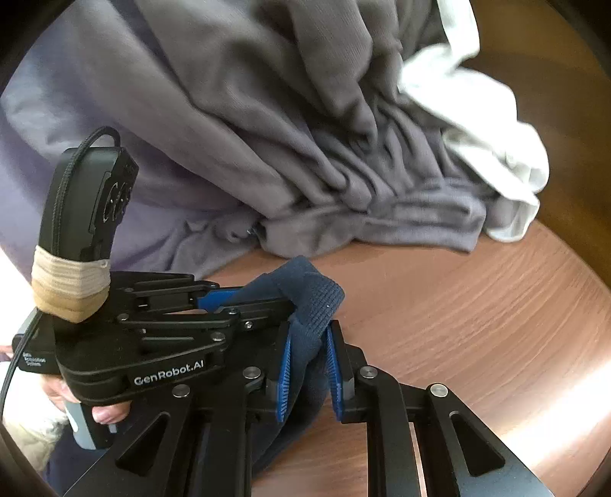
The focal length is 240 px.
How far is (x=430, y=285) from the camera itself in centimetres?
17.0

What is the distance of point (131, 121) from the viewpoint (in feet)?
0.392

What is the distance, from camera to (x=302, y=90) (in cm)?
13.7

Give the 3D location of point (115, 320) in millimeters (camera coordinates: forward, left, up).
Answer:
(76, 87, -26)

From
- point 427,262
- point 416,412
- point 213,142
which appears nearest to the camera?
point 416,412

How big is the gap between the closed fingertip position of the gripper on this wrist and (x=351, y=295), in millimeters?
69

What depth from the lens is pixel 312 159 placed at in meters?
0.172

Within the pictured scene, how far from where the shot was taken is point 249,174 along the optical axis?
0.573 feet

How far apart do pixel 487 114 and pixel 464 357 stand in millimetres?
190

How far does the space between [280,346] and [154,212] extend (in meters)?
0.282

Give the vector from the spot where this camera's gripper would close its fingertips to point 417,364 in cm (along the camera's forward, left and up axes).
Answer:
(0.1, -6.8, -3.0)

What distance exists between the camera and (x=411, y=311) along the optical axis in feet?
0.526

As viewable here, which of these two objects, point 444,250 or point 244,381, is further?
point 444,250

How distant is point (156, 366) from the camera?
0.197 feet

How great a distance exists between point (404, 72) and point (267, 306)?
20.3 centimetres

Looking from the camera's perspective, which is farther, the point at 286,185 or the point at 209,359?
the point at 286,185

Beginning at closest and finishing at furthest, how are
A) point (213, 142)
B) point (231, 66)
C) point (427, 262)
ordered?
point (231, 66) < point (213, 142) < point (427, 262)

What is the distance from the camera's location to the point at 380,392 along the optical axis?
0.065 metres

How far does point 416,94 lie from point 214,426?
0.227m

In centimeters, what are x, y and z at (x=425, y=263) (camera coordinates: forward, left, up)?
(18.7, -10.0, -0.2)

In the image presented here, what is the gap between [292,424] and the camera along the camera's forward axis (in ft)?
0.343

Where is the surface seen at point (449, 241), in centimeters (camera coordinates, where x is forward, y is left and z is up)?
(18.5, -12.5, 1.8)

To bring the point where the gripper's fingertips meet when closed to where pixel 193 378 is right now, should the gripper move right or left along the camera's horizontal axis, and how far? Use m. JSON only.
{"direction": "left", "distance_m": 0.043}

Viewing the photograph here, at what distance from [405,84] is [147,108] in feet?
0.633

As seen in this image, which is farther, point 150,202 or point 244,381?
point 150,202

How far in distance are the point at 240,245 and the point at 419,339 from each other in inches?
8.65

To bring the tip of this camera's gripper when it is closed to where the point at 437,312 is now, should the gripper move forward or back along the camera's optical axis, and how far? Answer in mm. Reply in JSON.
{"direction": "forward", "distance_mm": 22}
